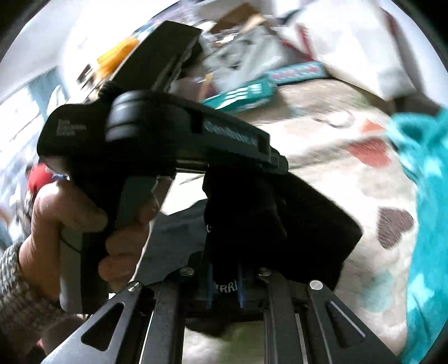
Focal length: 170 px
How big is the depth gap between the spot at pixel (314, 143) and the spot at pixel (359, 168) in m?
about 0.056 m
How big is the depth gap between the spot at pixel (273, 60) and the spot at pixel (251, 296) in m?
about 0.431 m
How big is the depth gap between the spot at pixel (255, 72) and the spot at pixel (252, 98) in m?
about 0.102 m
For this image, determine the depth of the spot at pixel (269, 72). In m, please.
about 0.510 m
